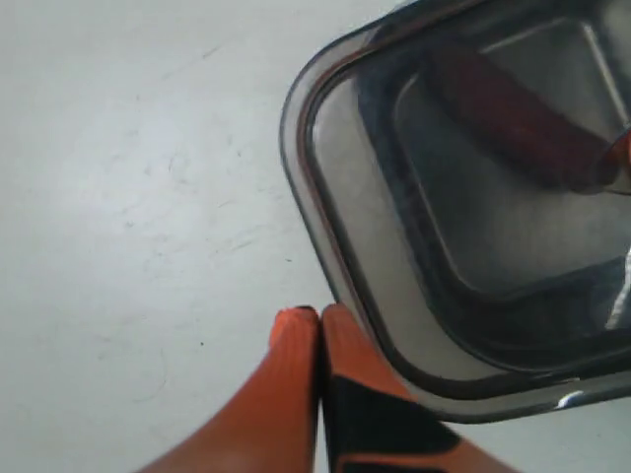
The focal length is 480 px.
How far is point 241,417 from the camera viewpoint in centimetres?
7.1

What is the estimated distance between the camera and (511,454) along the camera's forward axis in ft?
0.793

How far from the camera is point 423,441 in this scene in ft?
0.212

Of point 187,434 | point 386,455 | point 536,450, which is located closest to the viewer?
point 386,455

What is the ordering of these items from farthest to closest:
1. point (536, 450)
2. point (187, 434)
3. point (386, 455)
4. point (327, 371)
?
1. point (187, 434)
2. point (536, 450)
3. point (327, 371)
4. point (386, 455)

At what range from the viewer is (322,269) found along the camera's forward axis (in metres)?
0.252

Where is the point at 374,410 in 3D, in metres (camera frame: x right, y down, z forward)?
(0.009, 0.029, 0.073)

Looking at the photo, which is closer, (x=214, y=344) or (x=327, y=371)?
(x=327, y=371)

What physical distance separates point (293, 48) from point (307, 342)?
7.61 inches

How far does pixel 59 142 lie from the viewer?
276 mm

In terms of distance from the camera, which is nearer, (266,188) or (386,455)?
(386,455)

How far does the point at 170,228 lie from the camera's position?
0.876ft

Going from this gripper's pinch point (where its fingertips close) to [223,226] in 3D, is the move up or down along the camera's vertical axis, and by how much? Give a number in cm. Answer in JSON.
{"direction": "up", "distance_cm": 2.6}

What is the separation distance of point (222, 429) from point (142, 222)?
21.9cm

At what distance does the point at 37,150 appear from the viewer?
0.279 m

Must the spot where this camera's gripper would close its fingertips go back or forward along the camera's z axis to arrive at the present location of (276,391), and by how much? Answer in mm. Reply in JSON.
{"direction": "back", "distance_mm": 41}

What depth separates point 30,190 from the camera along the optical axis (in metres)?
0.280

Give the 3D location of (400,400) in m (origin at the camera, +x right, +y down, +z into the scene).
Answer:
(0.014, 0.029, 0.076)

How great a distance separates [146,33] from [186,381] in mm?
191

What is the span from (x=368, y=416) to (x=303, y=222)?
18.5 centimetres

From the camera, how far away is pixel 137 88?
0.268m

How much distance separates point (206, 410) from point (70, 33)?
0.729ft

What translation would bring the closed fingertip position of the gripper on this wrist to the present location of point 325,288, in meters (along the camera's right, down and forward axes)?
(0.005, 0.007, 0.134)

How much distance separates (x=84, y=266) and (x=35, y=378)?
7.3cm

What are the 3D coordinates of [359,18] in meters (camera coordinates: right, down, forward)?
(0.023, -0.099, 0.247)

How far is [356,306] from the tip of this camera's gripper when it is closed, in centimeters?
12.7

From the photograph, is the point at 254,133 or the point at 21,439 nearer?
the point at 254,133
